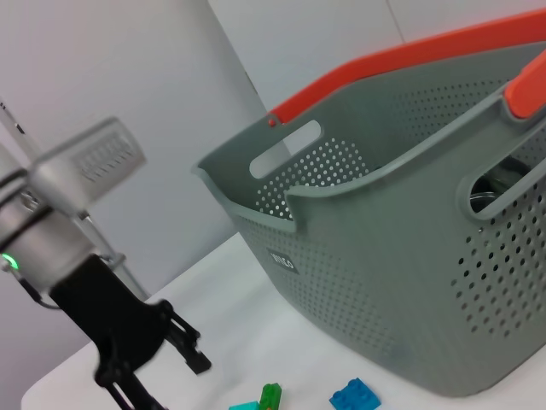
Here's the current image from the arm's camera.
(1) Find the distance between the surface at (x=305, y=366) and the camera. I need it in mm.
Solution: About 495 mm
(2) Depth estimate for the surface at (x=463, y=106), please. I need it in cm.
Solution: About 51.7 cm
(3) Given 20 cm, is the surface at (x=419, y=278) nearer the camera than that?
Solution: No
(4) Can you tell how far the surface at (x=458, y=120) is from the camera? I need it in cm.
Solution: About 30.3 cm
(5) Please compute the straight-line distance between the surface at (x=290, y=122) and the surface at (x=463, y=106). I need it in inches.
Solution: About 8.0 in
